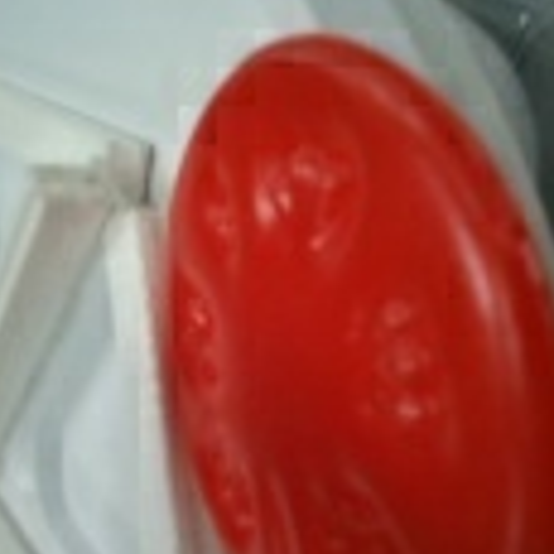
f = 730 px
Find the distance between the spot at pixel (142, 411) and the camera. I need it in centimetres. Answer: ~10.6 cm
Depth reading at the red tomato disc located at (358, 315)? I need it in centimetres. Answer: ~6.1 cm
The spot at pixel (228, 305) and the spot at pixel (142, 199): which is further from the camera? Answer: The spot at pixel (142, 199)
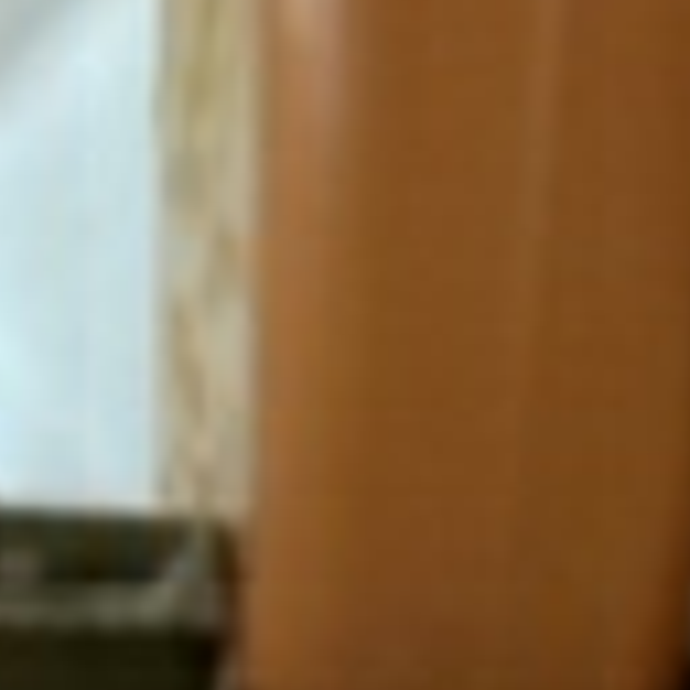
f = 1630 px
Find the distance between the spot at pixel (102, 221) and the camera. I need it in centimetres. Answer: ~14.1 cm
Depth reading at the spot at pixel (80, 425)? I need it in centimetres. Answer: ~15.1 cm
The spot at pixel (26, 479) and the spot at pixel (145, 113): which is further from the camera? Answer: The spot at pixel (26, 479)
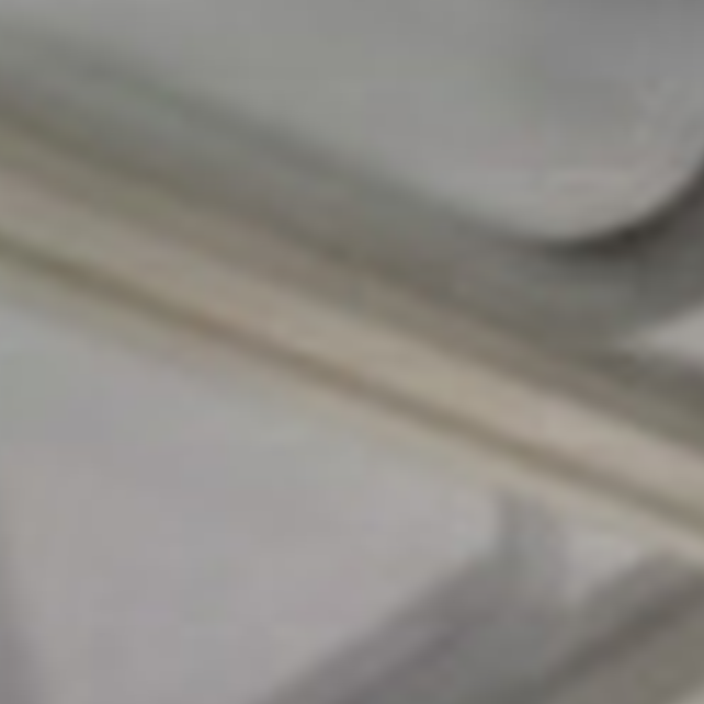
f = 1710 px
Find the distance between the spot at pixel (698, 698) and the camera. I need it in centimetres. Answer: ~12.4 cm
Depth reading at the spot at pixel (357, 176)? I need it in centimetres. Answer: ~12.7 cm
